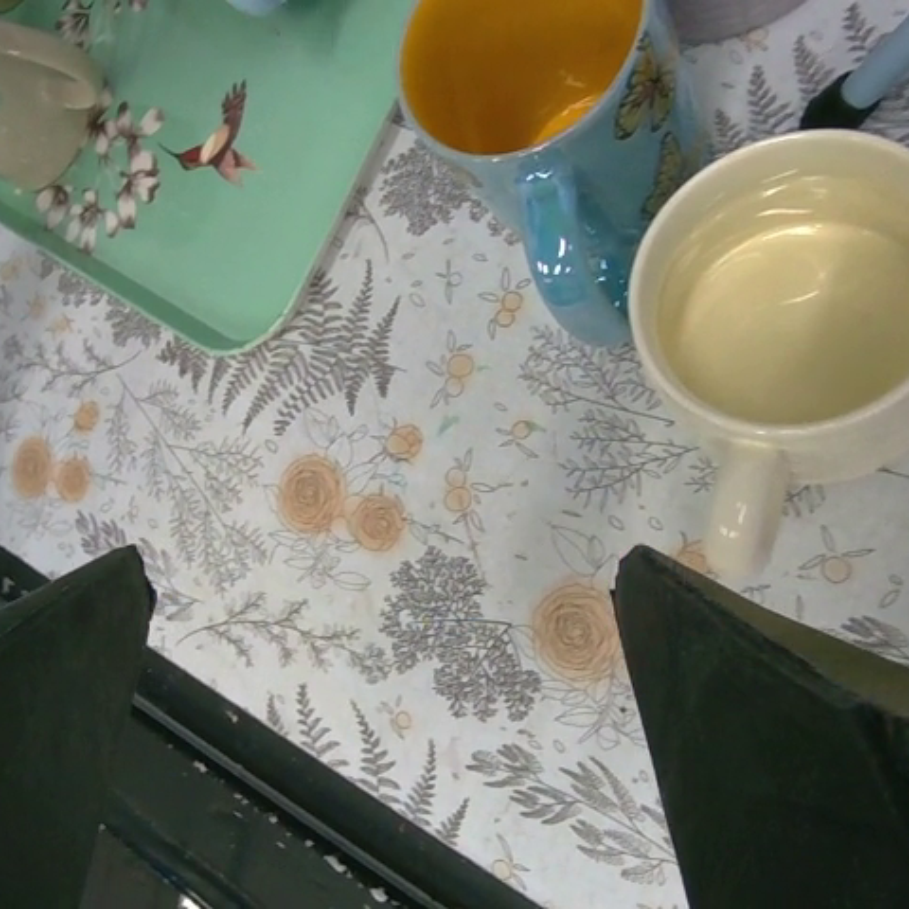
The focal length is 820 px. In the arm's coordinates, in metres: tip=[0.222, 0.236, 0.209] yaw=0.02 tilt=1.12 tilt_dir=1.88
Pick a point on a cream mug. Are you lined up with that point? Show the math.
Cream mug: pixel (803, 285)
Going straight down, the gripper lands at: (647, 581)
Error right in the image ≈ 0.065 m
Error up in the image ≈ 0.110 m
Image right, in the arm's axes = (cos(yaw), sin(yaw)) = (cos(0.02), sin(0.02)) = (1.000, 0.020)
Image up, in the arm's axes = (-sin(yaw), cos(yaw)) = (-0.020, 1.000)
Move = error right · image right + error up · image up = 0.065 · (1.000, 0.020) + 0.110 · (-0.020, 1.000) = (0.063, 0.111) m
Target = tip + move = (0.222, 0.236) + (0.063, 0.111) = (0.285, 0.347) m
Distance to move = √(0.063² + 0.111²) = 0.128 m
Lined up (within 0.02 m)? 0.128 ≥ 0.02, so no
